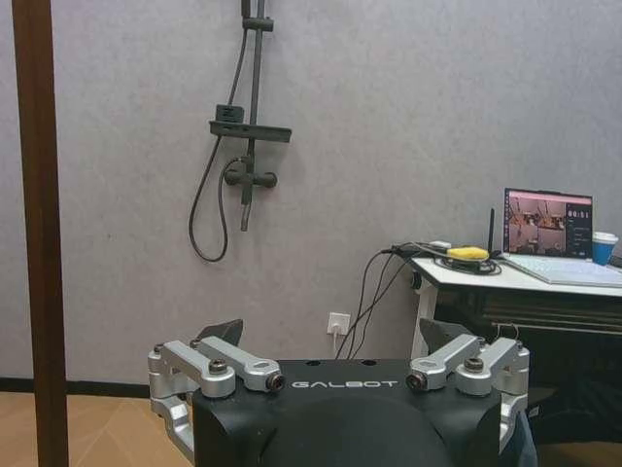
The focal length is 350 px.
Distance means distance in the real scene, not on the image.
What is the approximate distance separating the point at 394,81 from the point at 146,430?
147.1 cm

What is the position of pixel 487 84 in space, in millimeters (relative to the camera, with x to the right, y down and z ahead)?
(638, -511, 1213)

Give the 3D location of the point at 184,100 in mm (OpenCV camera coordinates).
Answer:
(-402, -437, 1174)

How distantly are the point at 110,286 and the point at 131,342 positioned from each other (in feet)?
0.750

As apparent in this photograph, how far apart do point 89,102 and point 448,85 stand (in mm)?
1216

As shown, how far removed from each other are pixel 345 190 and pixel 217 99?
21.04 inches

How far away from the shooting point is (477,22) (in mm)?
1181

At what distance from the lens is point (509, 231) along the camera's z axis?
43.96 inches

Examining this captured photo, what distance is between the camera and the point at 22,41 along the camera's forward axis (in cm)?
49.7

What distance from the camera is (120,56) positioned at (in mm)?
1139

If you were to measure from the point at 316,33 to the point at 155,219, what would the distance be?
32.90 inches

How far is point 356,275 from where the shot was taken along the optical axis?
130.2 centimetres

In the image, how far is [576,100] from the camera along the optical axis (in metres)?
1.239

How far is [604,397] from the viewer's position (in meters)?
0.893

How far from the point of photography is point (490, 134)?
1.241 m

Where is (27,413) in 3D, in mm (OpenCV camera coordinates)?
(-965, 635, 1217)

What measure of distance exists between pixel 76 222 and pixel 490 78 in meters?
1.530

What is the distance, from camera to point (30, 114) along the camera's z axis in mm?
518
